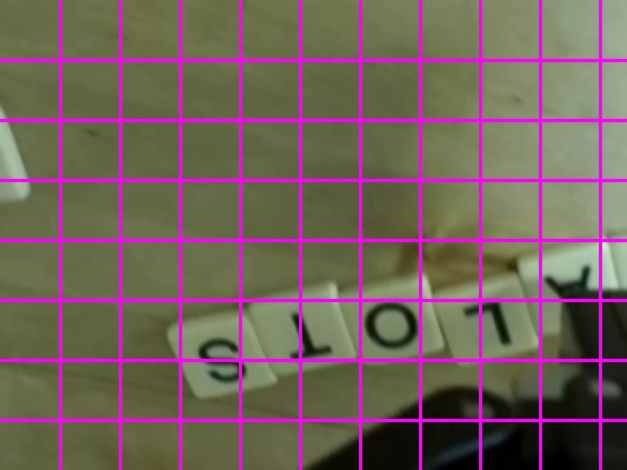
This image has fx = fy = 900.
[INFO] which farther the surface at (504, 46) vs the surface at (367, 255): surface at (367, 255)
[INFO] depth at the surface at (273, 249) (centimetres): 19
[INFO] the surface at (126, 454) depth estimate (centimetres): 22
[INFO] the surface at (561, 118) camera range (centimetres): 17
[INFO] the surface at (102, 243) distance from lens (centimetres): 19
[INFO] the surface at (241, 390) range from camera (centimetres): 20
